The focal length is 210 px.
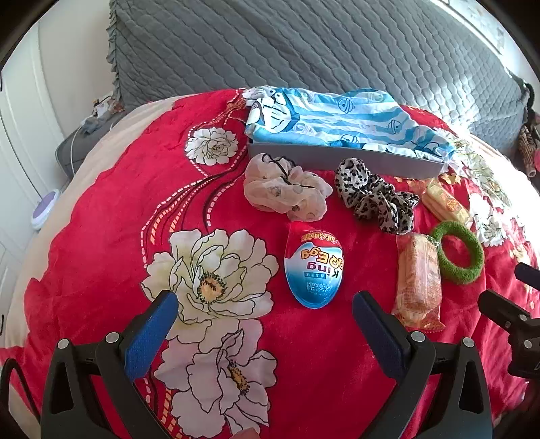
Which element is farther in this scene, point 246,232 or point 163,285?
point 246,232

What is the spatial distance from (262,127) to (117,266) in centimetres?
22.2

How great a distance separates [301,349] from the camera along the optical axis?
0.133 meters

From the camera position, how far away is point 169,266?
17.3cm

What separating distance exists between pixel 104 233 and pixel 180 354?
0.548 feet

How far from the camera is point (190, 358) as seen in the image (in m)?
0.123

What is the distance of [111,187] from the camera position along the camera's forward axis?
235 millimetres

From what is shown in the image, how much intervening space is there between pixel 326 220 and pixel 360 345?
0.125 metres

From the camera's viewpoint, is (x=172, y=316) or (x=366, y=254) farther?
(x=366, y=254)

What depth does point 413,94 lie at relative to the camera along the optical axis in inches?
18.91

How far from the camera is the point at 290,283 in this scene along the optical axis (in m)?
0.154

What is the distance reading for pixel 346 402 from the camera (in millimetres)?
101

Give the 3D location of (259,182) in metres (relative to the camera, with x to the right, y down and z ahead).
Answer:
(-0.006, -0.042, 0.177)

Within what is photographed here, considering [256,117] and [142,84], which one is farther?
[142,84]

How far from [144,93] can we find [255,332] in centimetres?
77.4

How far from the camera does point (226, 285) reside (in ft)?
0.593

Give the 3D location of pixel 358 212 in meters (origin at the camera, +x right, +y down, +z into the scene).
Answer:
(0.091, -0.019, 0.192)

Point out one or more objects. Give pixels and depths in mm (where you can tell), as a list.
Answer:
- grey quilted cover (304, 47)
- leopard scrunchie (375, 196): 176 mm
- red flowered blanket (101, 216): 204 mm
- cream scrunchie (284, 189): 159 mm
